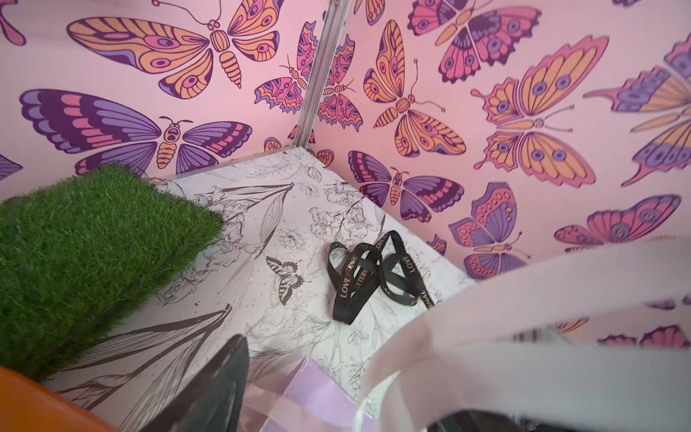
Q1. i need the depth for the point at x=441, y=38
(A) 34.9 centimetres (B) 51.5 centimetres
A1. (B) 51.5 centimetres

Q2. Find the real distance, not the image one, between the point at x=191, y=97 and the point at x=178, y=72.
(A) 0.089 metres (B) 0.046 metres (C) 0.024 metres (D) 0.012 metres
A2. (B) 0.046 metres

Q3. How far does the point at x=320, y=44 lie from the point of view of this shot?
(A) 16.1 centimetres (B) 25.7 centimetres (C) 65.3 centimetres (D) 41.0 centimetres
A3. (C) 65.3 centimetres

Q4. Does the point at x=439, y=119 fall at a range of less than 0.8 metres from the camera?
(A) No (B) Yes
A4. (B) Yes

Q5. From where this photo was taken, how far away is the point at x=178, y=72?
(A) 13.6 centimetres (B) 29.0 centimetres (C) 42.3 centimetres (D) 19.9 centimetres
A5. (C) 42.3 centimetres

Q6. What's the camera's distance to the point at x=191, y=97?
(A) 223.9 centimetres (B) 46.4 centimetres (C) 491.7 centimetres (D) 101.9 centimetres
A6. (B) 46.4 centimetres

